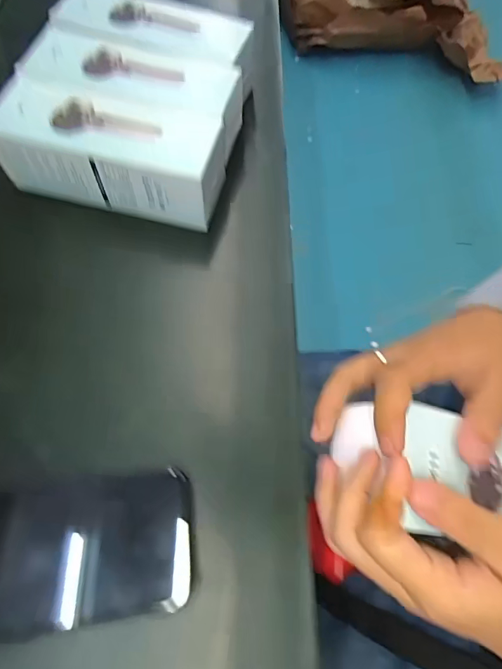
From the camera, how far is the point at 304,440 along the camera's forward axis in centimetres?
44.1

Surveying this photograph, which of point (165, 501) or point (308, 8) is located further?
point (308, 8)

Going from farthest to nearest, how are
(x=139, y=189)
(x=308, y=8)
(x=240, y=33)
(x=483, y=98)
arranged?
(x=483, y=98) > (x=308, y=8) > (x=240, y=33) > (x=139, y=189)

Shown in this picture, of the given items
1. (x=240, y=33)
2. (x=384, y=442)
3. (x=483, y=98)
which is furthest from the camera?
(x=483, y=98)

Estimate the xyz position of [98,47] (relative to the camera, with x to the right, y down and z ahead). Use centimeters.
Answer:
(-12.4, -23.3, 33.8)

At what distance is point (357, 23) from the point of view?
1.43 m

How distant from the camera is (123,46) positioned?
0.34 metres

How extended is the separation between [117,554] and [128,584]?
1.6 cm

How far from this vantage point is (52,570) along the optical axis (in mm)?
240

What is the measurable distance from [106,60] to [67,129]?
7.7 cm

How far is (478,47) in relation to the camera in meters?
1.54

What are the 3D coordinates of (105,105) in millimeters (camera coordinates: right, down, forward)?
(-108, -170, 312)

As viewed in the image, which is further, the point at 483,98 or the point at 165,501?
the point at 483,98

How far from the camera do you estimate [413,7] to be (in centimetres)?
142.4

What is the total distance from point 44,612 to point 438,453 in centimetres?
22.1

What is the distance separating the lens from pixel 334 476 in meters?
0.23

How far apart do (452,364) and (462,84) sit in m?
1.89

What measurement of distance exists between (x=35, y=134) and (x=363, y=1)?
1.90m

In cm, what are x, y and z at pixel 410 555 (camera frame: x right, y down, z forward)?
(6.9, 9.6, 18.8)

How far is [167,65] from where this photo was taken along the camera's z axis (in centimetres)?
33.4

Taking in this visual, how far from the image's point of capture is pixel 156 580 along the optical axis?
0.23 meters

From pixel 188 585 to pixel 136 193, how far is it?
26.4 cm

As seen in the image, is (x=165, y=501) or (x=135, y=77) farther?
(x=135, y=77)
